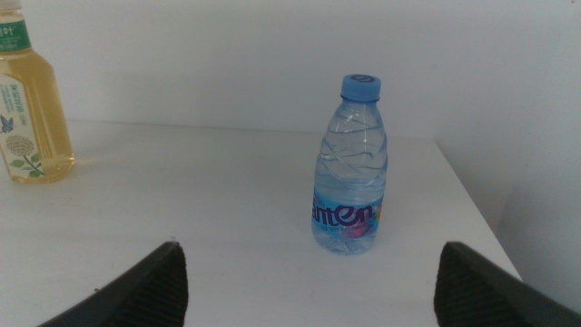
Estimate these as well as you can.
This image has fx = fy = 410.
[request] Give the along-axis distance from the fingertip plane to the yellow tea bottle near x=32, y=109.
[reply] ~33.3 cm
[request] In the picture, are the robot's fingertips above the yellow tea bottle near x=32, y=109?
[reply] no
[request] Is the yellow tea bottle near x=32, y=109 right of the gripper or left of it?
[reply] left
